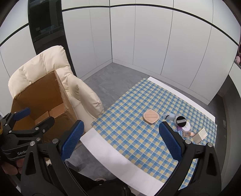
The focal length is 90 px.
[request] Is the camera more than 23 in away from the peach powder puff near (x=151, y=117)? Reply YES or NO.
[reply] NO.
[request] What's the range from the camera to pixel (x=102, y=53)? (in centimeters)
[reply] ~135.8 cm.
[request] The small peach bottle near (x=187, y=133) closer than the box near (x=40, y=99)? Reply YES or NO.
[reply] YES.
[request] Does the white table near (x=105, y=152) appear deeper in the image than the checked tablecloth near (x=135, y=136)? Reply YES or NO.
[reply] NO.
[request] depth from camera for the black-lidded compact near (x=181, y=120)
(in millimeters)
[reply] ~327 mm.
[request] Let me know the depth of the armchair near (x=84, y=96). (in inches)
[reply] ~15.9 in.
